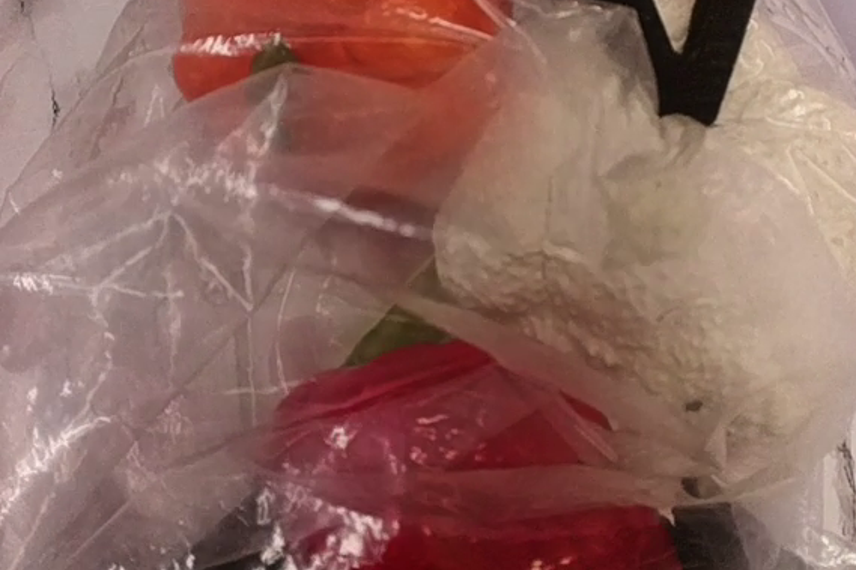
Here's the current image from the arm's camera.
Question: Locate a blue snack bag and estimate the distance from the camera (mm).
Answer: not visible

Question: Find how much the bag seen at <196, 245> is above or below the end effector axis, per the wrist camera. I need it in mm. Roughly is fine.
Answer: up by 43 mm

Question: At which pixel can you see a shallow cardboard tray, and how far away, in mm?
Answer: no shallow cardboard tray in view

